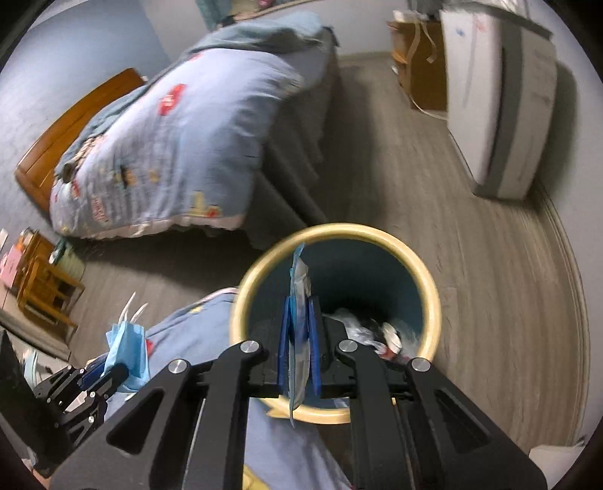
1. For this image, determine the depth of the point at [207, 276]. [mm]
712 millimeters
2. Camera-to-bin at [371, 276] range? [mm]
367 millimeters
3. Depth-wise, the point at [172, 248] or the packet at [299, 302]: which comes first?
the packet at [299, 302]
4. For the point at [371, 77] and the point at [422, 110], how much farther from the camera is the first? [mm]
497 millimeters
